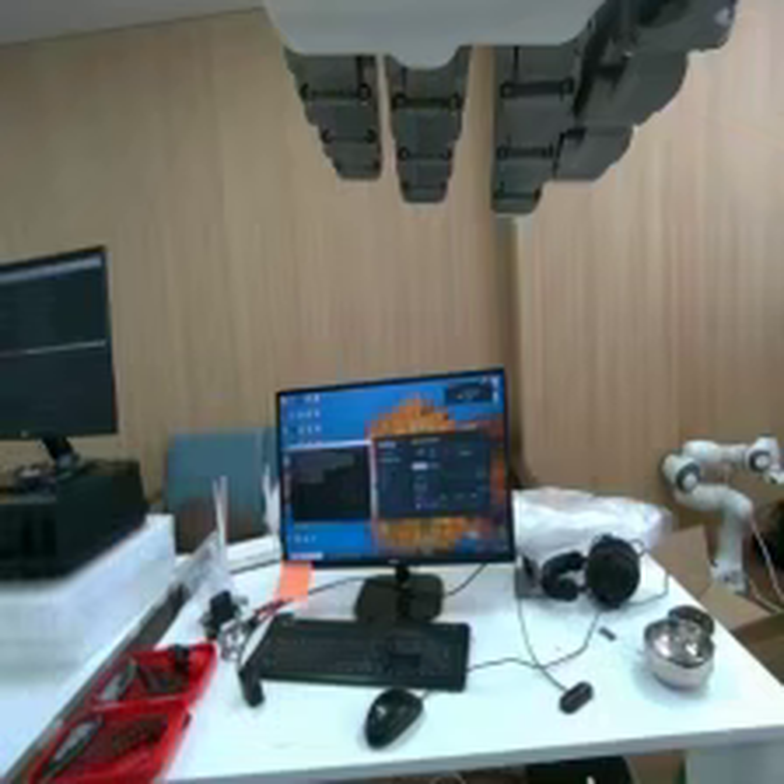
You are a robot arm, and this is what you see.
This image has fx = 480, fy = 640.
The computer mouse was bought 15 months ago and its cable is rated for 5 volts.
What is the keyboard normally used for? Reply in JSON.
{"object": "keyboard", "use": "typing on a computer"}

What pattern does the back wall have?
The back wall has a light brown, vertical wood-grain look.

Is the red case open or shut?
Open

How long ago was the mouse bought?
15 months ago

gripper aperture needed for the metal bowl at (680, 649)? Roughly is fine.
94 millimetres

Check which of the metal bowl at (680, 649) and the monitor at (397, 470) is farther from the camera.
The monitor

